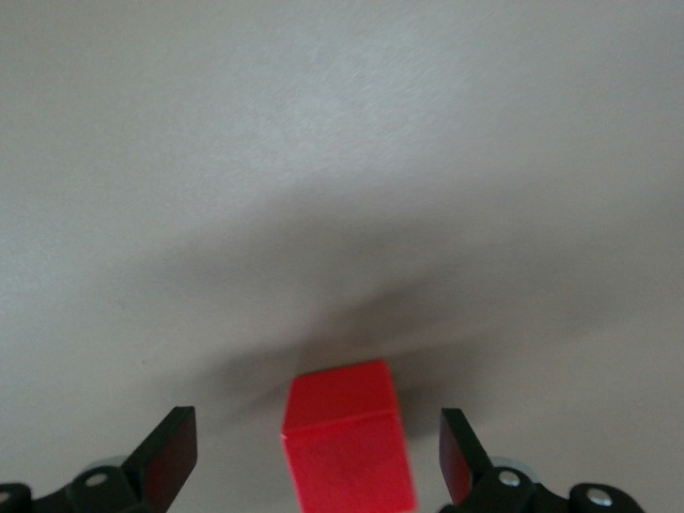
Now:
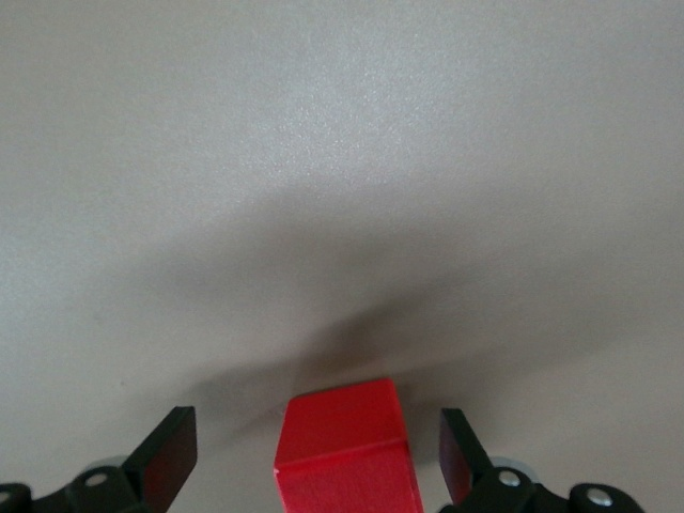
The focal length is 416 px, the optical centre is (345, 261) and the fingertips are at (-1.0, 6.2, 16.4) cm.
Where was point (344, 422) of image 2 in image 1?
[343, 397]
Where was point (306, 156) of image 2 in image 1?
[311, 160]
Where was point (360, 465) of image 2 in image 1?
[357, 432]
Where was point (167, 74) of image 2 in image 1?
[186, 85]
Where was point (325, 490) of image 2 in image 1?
[326, 454]
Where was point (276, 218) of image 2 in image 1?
[283, 215]
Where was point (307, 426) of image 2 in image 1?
[310, 400]
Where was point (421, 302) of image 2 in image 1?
[418, 291]
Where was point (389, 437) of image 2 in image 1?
[383, 408]
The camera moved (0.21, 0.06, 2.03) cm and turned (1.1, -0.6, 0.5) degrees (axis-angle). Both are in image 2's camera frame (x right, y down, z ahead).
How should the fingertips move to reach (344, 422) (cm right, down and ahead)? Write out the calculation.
In image 1: (343, 397)
Lens distortion: small
With the camera's turn undone = (343, 397) rotated by (-1.1, 0.6, -0.5) degrees = (349, 406)
Disparity in y = 406 - 422 = -16 px
Pixels from centre = 406 - 261 = 145 px
Depth = (focal length · move down - pixels from centre · move ahead) / disparity = (416 · 0.06 - 145 · 2.03) / (-16) = (24.96 - 294.35) / (-16) = -269.39 / (-16) = 16.8 cm
Right of the camera = (x - centre x) · depth / focal length = (344 - 345) · 16.8 / 416 = 0.0 cm
Down from the camera = (y - centre y) · depth / focal length = (422 - 261) · 16.8 / 416 = 6.5 cm
Offset = (right, down, depth) - fingertips = (0.0, 6.5, 16.8) - (-1.0, 6.2, 16.4) = (1.0, 0.3, 0.4) cm
Would the fingertips close on that exact spot? yes
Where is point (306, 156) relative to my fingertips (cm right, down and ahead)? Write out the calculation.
In image 1: (311, 160)
Lens distortion: small
With the camera's turn undone = (311, 160) rotated by (-1.1, 0.6, -0.5) degrees = (315, 169)
Disparity in y = 169 - 156 = 13 px
Pixels from centre = 169 - 261 = -92 px
Depth = (focal length · move down - pixels from centre · move ahead) / disparity = (416 · 0.06 - (-92) · 2.03) / 13 = (24.96 - (-186.76)) / 13 = 211.72 / 13 = 16.3 cm
Right of the camera = (x - centre x) · depth / focal length = (306 - 345) · 16.3 / 416 = -1.5 cm
Down from the camera = (y - centre y) · depth / focal length = (156 - 261) · 16.3 / 416 = -4.1 cm
Offset = (right, down, depth) - fingertips = (-1.5, -4.1, 16.3) - (-1.0, 6.2, 16.4) = (-0.5, -10.3, -0.1) cm
Would the fingertips close on that exact spot? no
